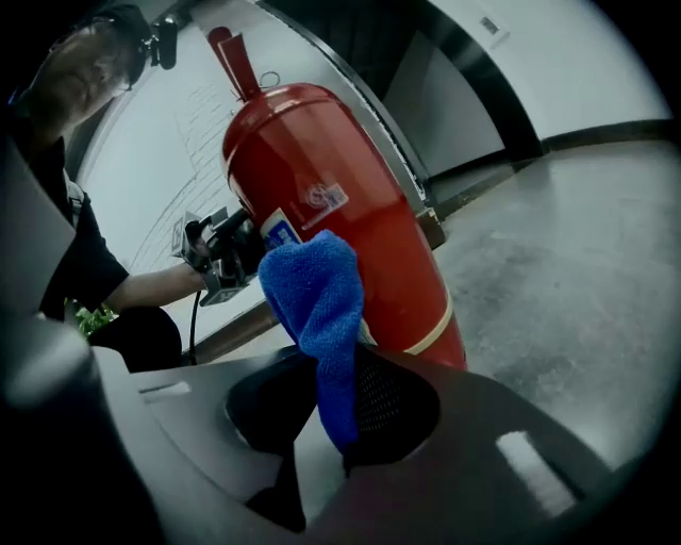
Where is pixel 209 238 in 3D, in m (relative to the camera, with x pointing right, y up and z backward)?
(-0.184, 0.039, -0.189)

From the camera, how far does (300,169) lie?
9.2cm

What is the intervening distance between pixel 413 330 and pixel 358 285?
0.065 metres

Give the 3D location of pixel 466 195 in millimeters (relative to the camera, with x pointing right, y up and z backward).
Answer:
(954, 536, -962)

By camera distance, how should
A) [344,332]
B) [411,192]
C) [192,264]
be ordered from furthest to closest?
[411,192]
[192,264]
[344,332]

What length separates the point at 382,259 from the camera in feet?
0.345

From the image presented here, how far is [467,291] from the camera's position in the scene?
1.050 ft

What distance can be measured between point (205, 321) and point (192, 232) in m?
1.065

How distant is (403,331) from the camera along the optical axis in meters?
0.111

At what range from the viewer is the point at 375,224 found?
0.336ft

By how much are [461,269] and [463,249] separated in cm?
12.3

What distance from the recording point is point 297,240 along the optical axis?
10.4 centimetres

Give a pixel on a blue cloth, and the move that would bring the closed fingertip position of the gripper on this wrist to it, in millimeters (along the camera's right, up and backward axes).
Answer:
(314,298), offset (-7, 36, 20)

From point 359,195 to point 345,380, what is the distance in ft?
0.373

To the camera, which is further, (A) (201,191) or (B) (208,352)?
(B) (208,352)

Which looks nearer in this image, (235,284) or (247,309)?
(235,284)

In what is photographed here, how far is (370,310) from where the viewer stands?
108mm

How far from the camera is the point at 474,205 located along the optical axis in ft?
2.371
